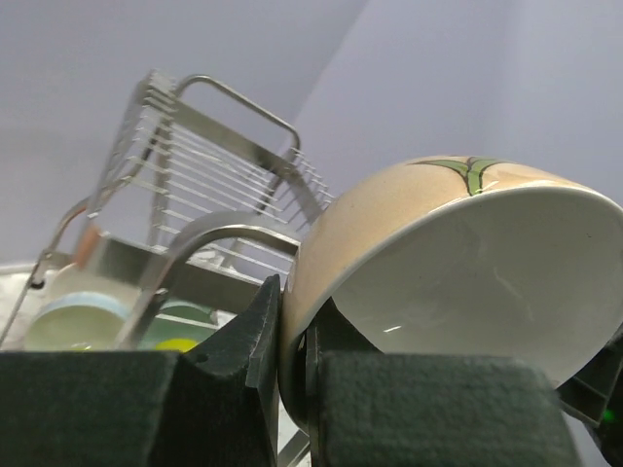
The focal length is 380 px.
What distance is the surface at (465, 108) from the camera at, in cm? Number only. 75.2
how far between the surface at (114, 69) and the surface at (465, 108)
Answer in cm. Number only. 62.3
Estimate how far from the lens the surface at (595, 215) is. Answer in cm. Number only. 10.8
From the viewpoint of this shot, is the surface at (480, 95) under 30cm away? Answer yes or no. no
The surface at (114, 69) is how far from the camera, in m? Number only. 0.536
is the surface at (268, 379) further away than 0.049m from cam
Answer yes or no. yes
